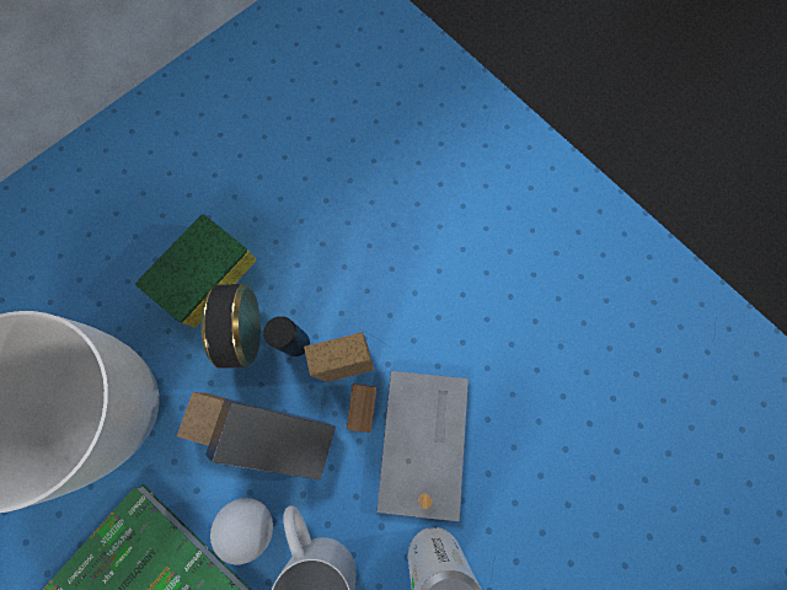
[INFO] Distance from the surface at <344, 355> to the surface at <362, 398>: 104 mm
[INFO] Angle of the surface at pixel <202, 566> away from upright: 89°
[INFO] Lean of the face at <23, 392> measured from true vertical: 15°
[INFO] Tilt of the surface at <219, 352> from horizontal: 46°
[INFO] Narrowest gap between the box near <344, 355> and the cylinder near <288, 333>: 20 mm
